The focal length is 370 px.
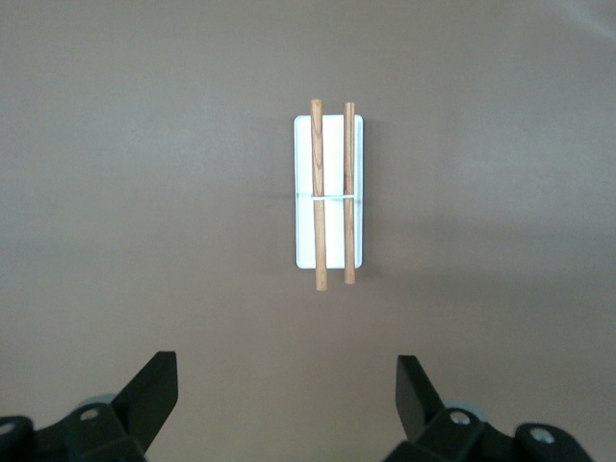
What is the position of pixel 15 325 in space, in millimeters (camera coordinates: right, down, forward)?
(-503, 154, 630)

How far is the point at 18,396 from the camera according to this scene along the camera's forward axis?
0.646 m

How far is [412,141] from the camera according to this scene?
0.575m

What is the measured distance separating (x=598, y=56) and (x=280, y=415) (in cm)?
75.7

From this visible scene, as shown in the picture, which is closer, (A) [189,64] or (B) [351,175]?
(B) [351,175]

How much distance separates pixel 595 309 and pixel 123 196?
78.5cm

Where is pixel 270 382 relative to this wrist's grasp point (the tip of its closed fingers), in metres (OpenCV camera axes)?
(-0.058, 0.189, 0.471)

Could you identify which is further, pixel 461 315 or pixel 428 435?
pixel 461 315

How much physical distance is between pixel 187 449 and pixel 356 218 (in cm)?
50.2

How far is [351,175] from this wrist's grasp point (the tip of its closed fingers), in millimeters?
373

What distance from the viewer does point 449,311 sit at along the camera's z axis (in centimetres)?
61.0

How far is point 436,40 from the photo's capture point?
555 mm

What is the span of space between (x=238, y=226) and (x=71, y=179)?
0.279 metres

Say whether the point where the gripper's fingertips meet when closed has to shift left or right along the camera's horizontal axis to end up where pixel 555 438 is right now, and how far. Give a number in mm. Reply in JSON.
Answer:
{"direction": "right", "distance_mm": 72}

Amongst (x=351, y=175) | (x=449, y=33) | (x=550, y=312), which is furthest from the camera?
(x=550, y=312)

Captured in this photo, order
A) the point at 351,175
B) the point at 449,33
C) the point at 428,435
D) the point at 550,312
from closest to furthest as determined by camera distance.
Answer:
the point at 428,435 → the point at 351,175 → the point at 449,33 → the point at 550,312

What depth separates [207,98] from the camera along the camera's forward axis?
57.5 centimetres

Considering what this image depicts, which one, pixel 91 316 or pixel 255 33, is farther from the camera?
pixel 91 316

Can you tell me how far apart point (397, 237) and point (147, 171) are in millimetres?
411

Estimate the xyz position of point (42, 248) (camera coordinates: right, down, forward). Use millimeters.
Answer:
(-444, 23, 612)

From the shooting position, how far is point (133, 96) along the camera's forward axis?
0.577 meters

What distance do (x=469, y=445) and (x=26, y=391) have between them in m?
0.799

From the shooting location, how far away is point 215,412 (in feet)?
2.114

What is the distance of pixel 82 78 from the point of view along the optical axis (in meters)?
0.575

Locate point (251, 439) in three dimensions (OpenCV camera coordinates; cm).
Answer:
(-10.4, 35.8, 64.9)

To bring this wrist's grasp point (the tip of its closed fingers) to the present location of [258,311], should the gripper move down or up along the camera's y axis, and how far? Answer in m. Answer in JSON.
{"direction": "down", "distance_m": 0.064}

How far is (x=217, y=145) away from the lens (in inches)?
23.02
